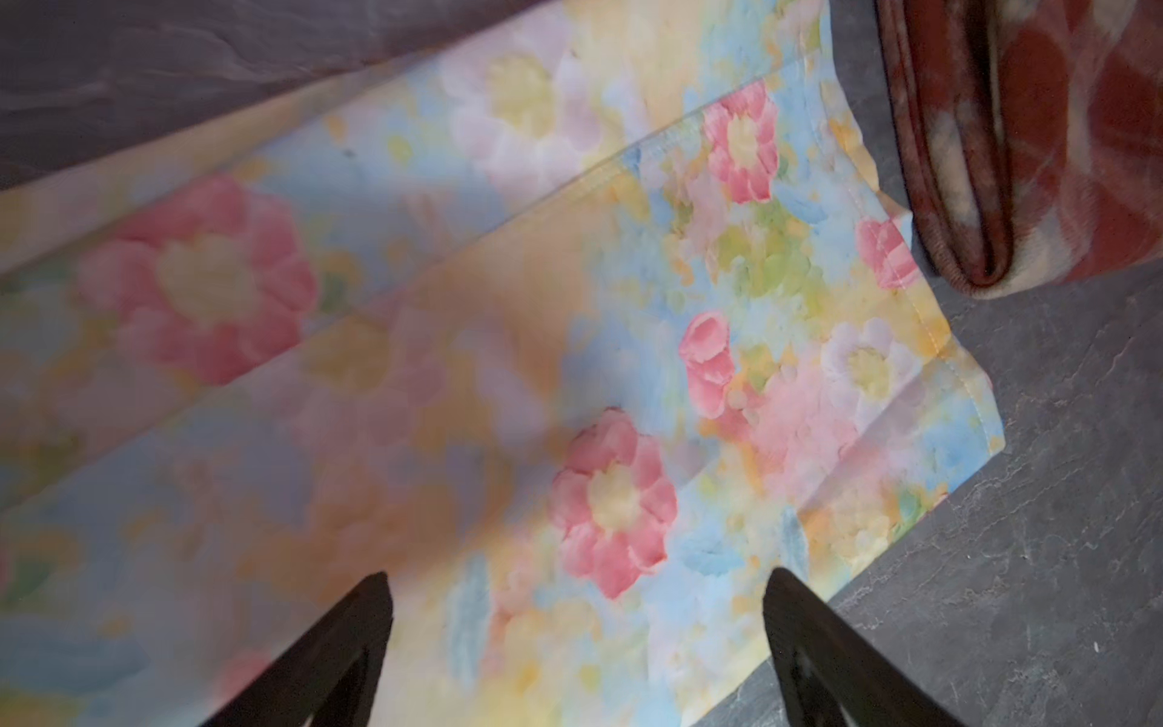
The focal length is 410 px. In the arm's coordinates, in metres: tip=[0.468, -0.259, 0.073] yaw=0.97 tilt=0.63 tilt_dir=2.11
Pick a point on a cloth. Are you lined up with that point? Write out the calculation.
Cloth: pixel (535, 346)
Where the gripper would land if lowered straight down: (540, 545)
Error right in the picture ≈ -0.001 m
Error up in the picture ≈ 0.060 m
Picture right, in the arm's axes = (cos(yaw), sin(yaw)) = (cos(0.97), sin(0.97)) = (0.565, 0.825)
Picture up, in the arm's axes = (-sin(yaw), cos(yaw)) = (-0.825, 0.565)
Move = error right * picture right + error up * picture up = -0.001 * (0.565, 0.825) + 0.060 * (-0.825, 0.565) = (-0.050, 0.033) m
New position = tip + move = (0.468, -0.259) + (-0.050, 0.033) = (0.418, -0.226) m
Length of the move = sqrt((-0.050)^2 + 0.033^2) = 0.060 m
Lined up (within 0.02 m)? 0.060 >= 0.02, so no
